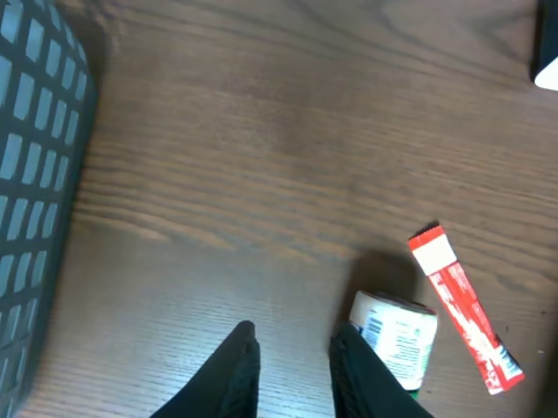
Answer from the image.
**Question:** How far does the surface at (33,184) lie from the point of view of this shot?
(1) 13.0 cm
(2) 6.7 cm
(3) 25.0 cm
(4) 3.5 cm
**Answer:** (3)

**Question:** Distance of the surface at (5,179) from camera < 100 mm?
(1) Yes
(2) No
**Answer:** (2)

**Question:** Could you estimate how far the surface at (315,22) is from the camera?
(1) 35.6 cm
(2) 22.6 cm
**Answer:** (1)

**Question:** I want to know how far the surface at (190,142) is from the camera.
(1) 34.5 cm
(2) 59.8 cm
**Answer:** (1)

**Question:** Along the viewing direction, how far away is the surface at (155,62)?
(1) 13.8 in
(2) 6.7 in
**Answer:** (1)

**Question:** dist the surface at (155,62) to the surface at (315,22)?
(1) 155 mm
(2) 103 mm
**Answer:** (1)

